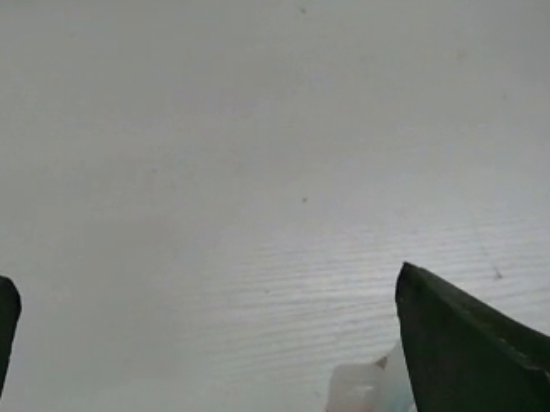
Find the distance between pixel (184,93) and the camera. About 46.4 centimeters.
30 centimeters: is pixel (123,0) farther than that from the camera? Yes.
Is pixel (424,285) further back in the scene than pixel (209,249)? No.
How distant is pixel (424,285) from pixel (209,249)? About 28.8 centimeters.
